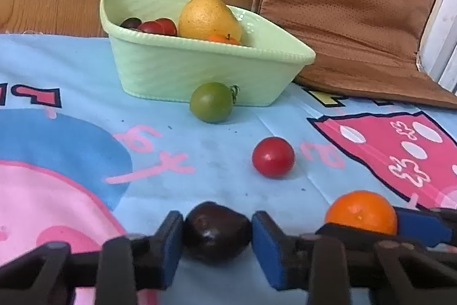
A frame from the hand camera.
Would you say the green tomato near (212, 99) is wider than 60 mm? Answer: nope
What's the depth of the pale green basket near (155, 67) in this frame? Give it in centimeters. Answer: about 24.0 cm
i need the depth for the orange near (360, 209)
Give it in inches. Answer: about 6.5 in
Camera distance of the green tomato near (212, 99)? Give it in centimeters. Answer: about 24.5 cm
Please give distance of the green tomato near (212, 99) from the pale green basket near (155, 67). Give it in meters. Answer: about 0.045 m
